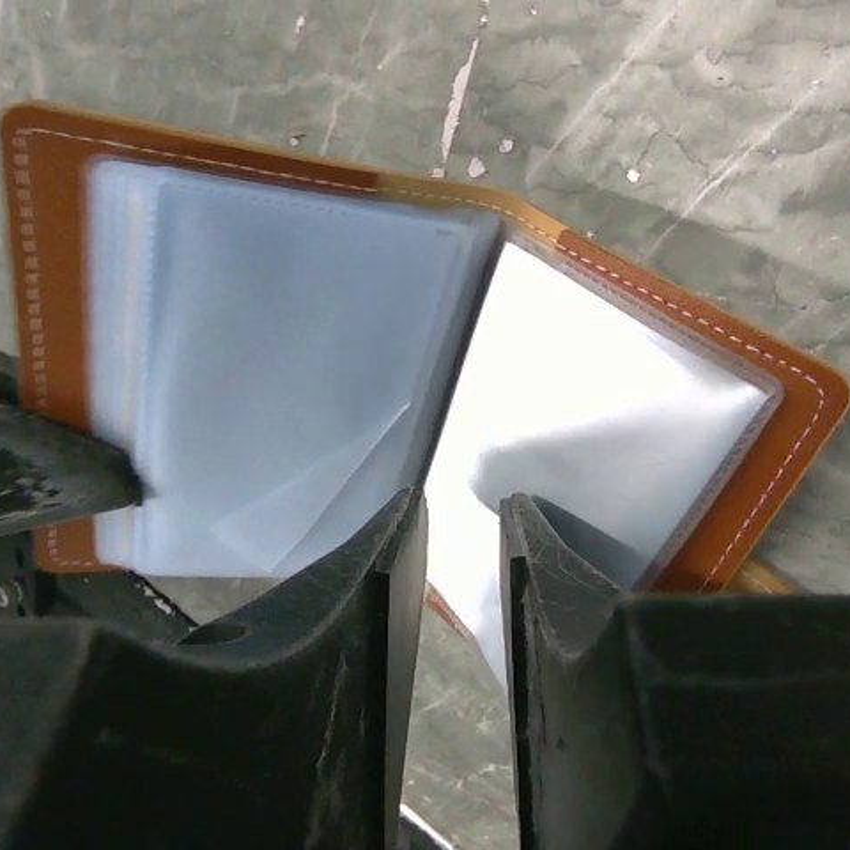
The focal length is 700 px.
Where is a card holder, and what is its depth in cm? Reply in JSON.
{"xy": [679, 429], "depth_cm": 11.7}
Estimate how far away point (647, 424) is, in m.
0.120
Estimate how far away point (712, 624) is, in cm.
3.4
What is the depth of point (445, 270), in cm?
12.9
